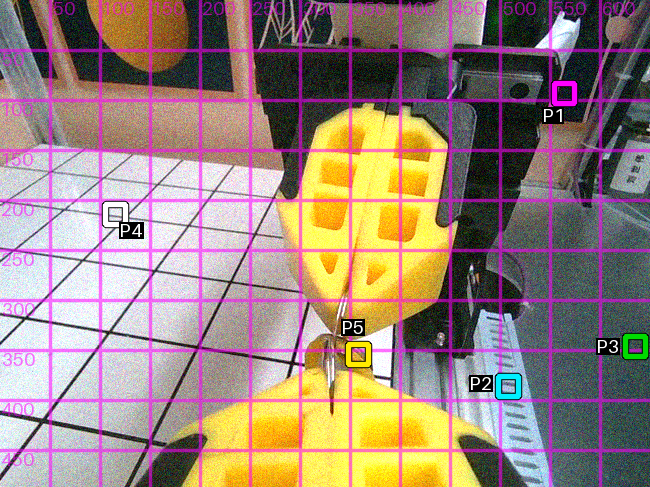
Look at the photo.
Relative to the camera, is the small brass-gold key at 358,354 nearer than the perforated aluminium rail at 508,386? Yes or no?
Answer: yes
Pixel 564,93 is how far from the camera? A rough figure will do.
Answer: 63 cm
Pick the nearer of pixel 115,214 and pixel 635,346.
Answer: pixel 635,346
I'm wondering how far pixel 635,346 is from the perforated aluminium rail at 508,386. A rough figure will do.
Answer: 16 cm
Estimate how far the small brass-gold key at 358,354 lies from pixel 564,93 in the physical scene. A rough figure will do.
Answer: 69 cm
